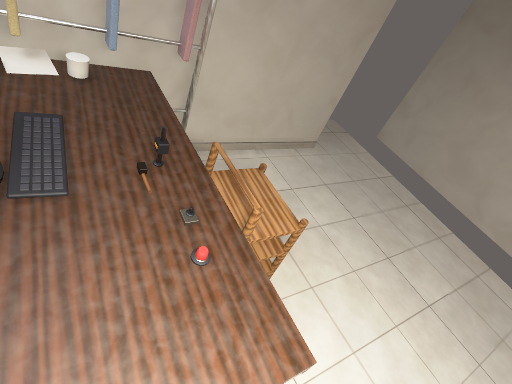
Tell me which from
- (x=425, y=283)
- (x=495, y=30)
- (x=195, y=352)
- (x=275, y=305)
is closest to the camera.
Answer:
(x=195, y=352)

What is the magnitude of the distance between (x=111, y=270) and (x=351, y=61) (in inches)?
109.97

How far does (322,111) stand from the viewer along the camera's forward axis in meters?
3.205

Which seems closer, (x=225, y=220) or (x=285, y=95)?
(x=225, y=220)

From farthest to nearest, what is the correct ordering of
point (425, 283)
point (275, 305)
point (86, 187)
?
1. point (425, 283)
2. point (86, 187)
3. point (275, 305)

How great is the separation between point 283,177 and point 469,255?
2024mm

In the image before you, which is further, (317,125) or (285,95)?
(317,125)

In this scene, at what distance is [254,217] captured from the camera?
1.279 m

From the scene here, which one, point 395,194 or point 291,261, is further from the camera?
point 395,194

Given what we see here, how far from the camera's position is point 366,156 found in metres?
3.908

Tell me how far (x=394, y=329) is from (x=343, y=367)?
1.792 ft

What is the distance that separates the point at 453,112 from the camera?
3659 millimetres

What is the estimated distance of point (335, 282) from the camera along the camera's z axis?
2.192 m

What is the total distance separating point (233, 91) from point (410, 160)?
111.04 inches

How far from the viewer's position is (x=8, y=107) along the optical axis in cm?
121.1

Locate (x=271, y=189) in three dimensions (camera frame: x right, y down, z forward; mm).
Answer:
(87, -14, 1734)

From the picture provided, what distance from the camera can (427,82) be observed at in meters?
3.864

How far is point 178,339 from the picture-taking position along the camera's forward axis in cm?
81.2

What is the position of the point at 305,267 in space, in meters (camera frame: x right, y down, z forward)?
(0.352, 0.538, 2.196)

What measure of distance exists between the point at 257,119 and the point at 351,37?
1069mm

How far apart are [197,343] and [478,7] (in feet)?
14.264

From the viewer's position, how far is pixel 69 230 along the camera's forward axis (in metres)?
0.927

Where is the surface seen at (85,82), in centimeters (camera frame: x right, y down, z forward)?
(-84.2, -54.1, 152.3)
